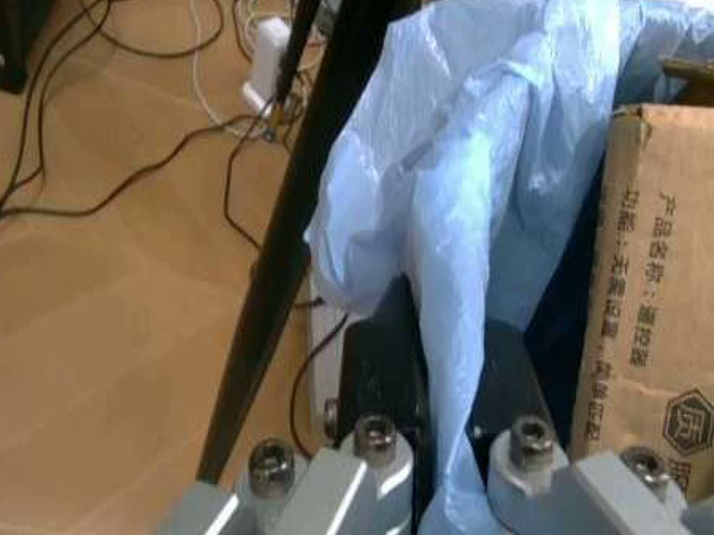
In three-dimensional space, how far apart are the brown cardboard box at (687,291) and the crinkly light-blue bag at (481,132)? approximately 5.8 cm
Find the distance between the crinkly light-blue bag at (481,132) and the camera. approximately 10.7 cm
Could you check which is nearer to the camera, the point at (633,342) or the point at (194,140)? the point at (633,342)
The point at (522,65) and the point at (30,157): how much farther off is the second one? approximately 89.8 cm
Can you tell me which is farther away, the brown cardboard box at (687,291) or the point at (413,105)? the point at (413,105)
